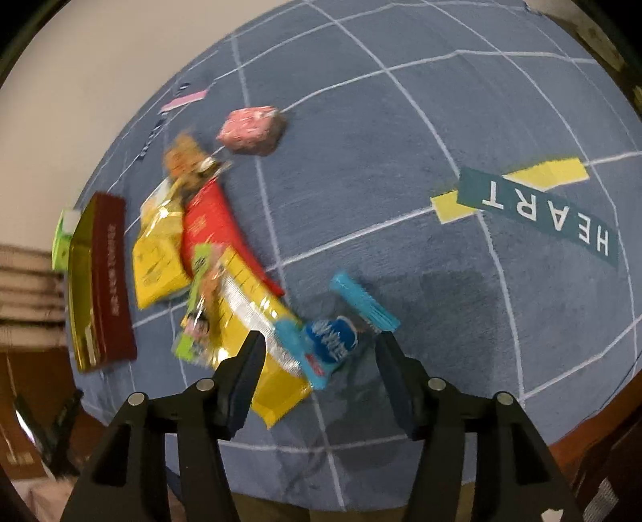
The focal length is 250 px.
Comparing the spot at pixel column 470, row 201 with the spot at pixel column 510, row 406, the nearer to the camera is the spot at pixel column 510, row 406.
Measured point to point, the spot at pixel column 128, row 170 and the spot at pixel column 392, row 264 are three hundred ninety-seven millimetres apart.
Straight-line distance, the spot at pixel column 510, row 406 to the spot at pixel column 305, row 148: one hundred eighty-four millimetres.
